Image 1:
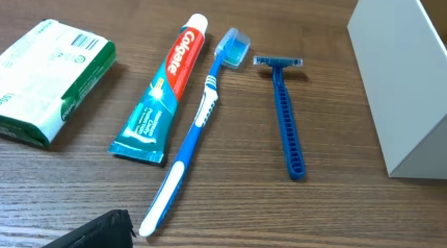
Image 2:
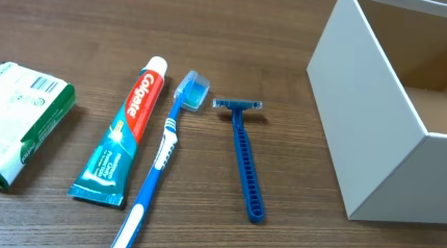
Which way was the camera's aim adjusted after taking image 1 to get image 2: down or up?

Up.

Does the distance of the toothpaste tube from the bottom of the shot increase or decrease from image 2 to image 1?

Increase.

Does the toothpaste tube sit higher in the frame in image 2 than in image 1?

No.

